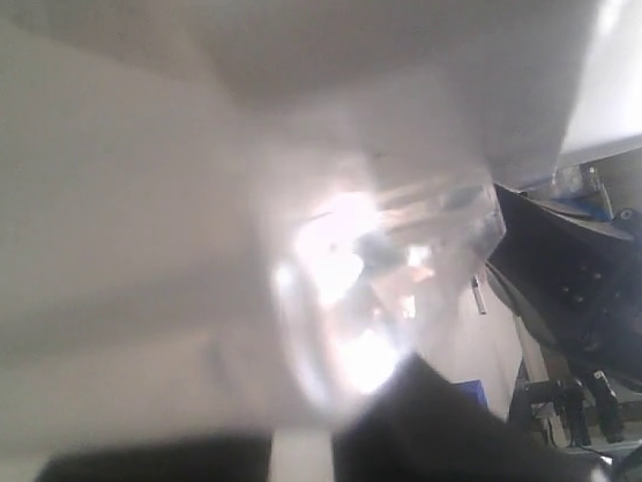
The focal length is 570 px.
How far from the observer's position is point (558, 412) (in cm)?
154.2

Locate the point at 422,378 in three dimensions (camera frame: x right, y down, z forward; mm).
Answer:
(15, 20, 85)

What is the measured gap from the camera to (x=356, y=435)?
93 mm

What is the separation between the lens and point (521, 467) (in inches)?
2.33

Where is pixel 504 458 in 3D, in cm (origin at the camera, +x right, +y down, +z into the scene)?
(1.9, 2.3, 6.2)

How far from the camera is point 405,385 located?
84 millimetres

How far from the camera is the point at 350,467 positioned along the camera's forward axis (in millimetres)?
98

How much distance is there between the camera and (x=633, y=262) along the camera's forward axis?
285 mm

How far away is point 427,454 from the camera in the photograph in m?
0.06

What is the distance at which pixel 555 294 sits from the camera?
0.988ft

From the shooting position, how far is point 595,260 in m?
0.29

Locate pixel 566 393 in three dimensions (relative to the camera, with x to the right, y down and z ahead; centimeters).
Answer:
(65.2, 40.2, 156.1)
